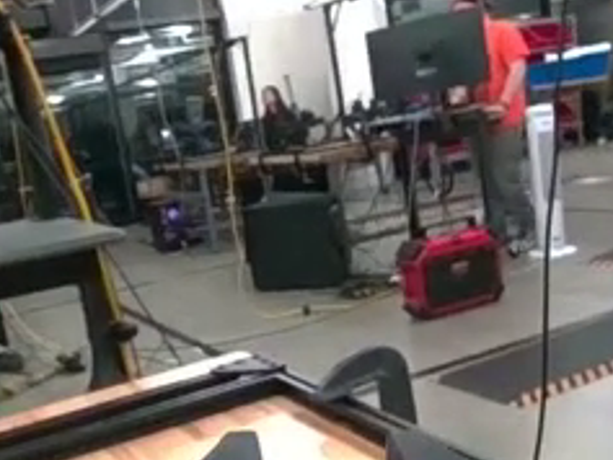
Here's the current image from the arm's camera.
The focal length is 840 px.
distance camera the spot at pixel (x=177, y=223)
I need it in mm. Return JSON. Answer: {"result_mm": 5652}
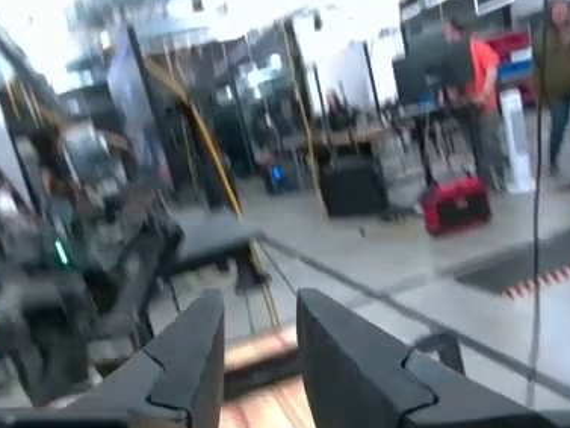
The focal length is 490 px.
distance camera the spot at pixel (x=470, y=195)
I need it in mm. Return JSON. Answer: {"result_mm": 3889}
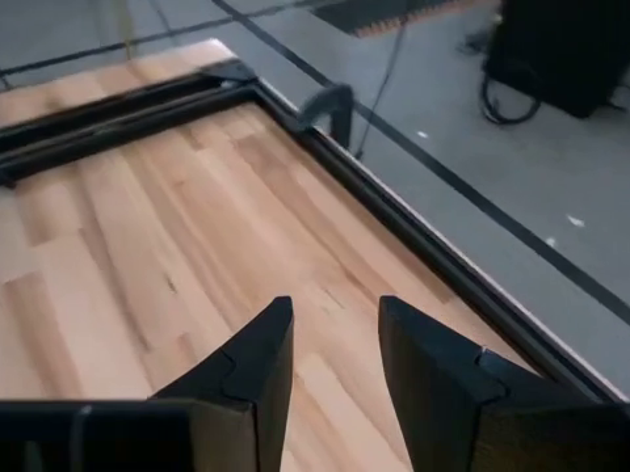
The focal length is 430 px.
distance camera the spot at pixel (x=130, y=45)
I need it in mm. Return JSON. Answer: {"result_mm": 2242}
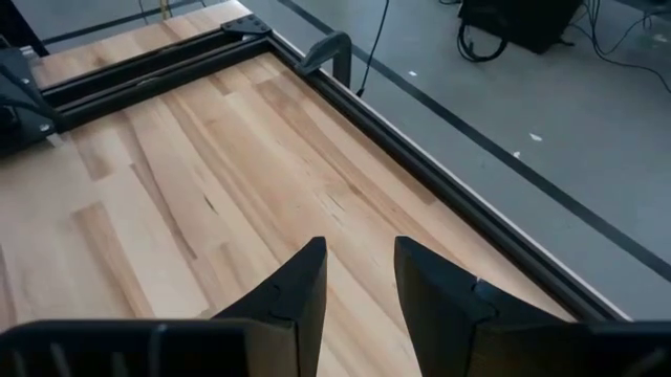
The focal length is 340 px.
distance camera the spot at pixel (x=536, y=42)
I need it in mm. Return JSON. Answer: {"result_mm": 1958}
